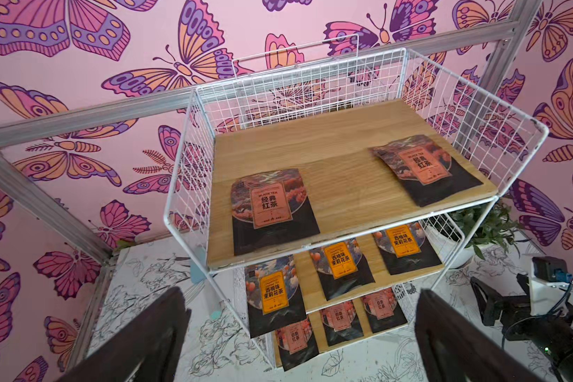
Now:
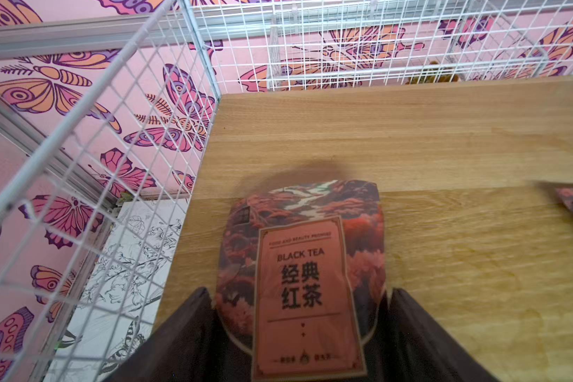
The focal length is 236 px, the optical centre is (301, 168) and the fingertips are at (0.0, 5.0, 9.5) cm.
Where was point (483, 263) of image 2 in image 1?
[342, 179]
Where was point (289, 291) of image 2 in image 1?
[265, 204]
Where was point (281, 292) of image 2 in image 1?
[262, 204]
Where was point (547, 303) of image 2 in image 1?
[363, 186]
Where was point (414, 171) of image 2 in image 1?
[318, 152]
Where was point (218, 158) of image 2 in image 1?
[222, 164]
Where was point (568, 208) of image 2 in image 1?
[376, 154]
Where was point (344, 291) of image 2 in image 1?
[285, 201]
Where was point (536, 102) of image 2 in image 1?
[377, 114]
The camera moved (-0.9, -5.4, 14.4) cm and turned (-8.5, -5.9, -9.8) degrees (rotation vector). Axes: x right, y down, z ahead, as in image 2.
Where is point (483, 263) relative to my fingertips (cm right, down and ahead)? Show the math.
Same point in image 1: (342, 179)
Lens distortion: small
Without the rotation = (342, 179) rotated by (8.5, 5.9, 9.8) degrees = (368, 153)
Shift in x = 368 − 483 = -115 px
Pixels from centre = 368 − 301 = 67 px
Depth = (focal length × move right − pixels from centre × move ahead) ÷ shift = (236 × (-0.9) − 67 × 14.4) ÷ (-115) = (-212.4 − 964.8) ÷ (-115) = -1177.2 ÷ (-115) = 10.2 cm
Right of the camera ≈ 7.9 cm
Down from the camera ≈ 3.9 cm
Offset = (right, down, depth) − fingertips = (7.9, 3.9, 10.2) − (0.0, 5.0, 9.5) = (7.9, -1.1, 0.7) cm
Would the fingertips close on that exact spot? no
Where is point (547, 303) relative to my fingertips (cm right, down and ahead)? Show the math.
Same point in image 1: (363, 186)
Lens distortion: small
Without the rotation = (363, 186) rotated by (8.5, 5.9, 9.8) degrees = (388, 164)
Shift in x = 388 − 547 = -159 px
Pixels from centre = 388 − 301 = 87 px
Depth = (focal length × move right − pixels from centre × move ahead) ÷ shift = (236 × (-0.9) − 87 × 14.4) ÷ (-159) = (-212.4 − 1252.8) ÷ (-159) = -1465.2 ÷ (-159) = 9.2 cm
Right of the camera ≈ 9.6 cm
Down from the camera ≈ 4.9 cm
Offset = (right, down, depth) − fingertips = (9.6, 4.9, 9.2) − (0.0, 5.0, 9.5) = (9.6, -0.1, -0.3) cm
Would the fingertips close on that exact spot? no
